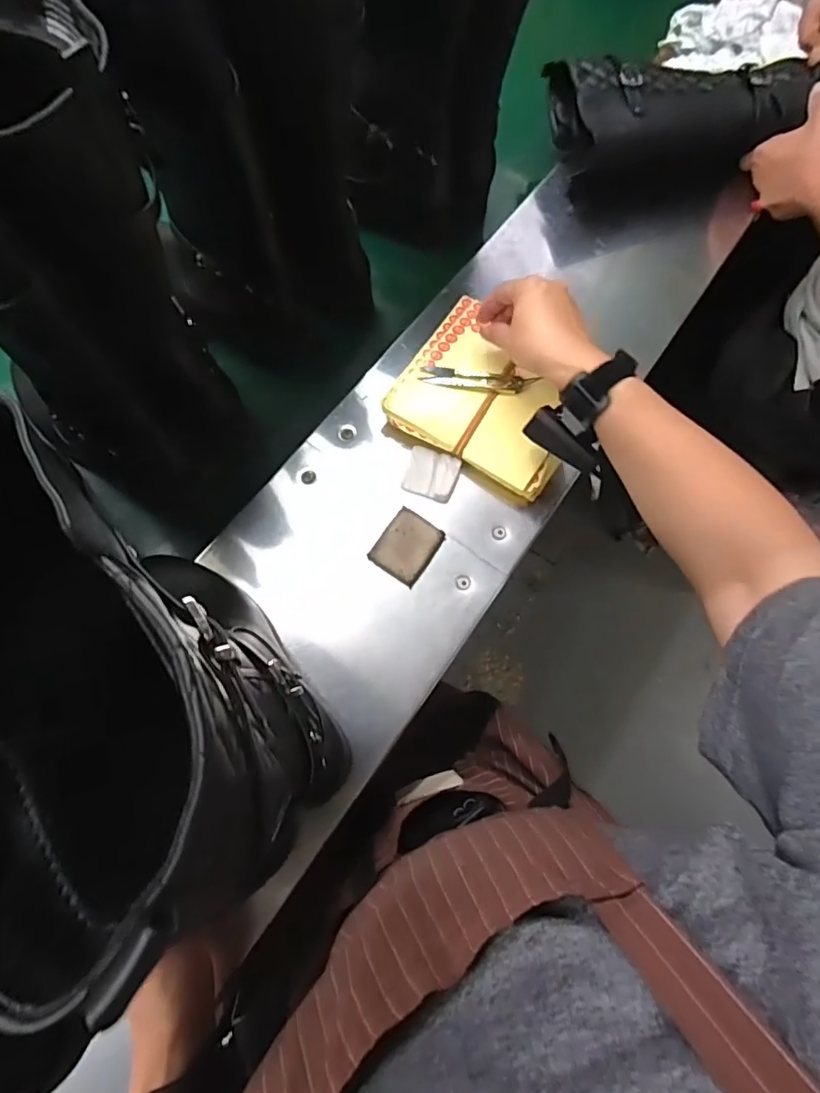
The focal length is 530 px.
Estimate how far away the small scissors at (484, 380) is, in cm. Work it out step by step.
Opposite edges: (418, 379), (537, 379)
True size across the line of sight: about 11.9 cm
Apparent size = 537 - 418 = 119 px
Depth = focal length * true size / apparent size = 530 * 11.9 / 119 = 53.0 cm
